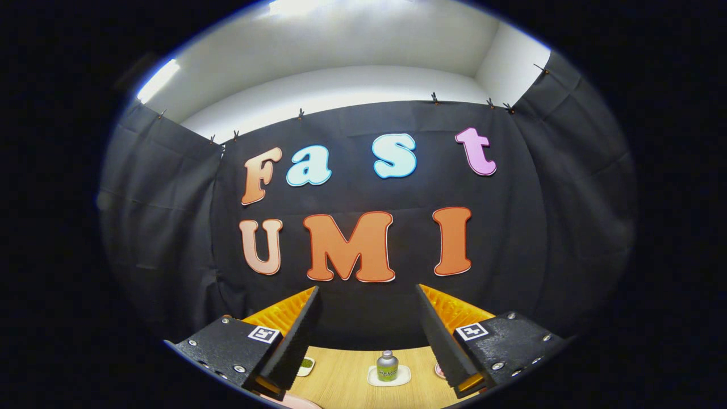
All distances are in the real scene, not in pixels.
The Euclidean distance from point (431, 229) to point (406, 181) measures 23 cm.
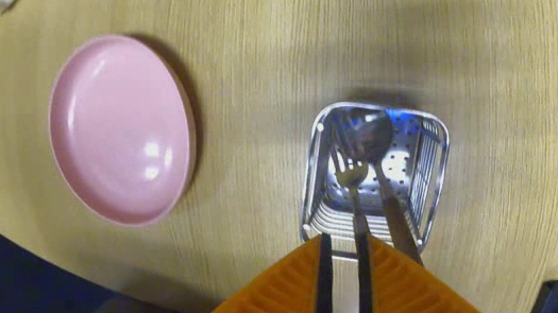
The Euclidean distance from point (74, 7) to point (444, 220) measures 49 cm.
